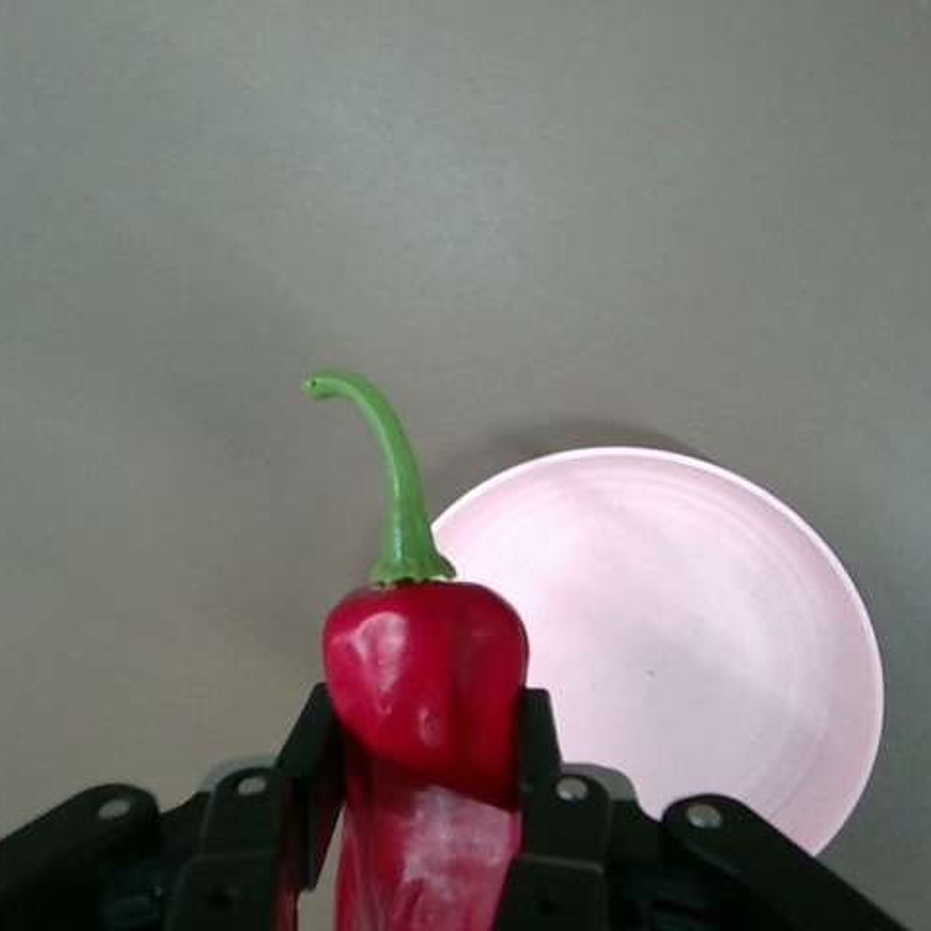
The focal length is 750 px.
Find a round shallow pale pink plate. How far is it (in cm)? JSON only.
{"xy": [703, 641], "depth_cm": 31.0}
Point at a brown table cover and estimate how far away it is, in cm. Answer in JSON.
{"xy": [144, 289], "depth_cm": 34.0}
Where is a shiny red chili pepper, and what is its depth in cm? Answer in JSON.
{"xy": [423, 687], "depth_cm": 13.7}
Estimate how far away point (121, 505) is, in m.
0.36
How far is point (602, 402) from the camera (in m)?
0.31
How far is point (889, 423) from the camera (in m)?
0.29
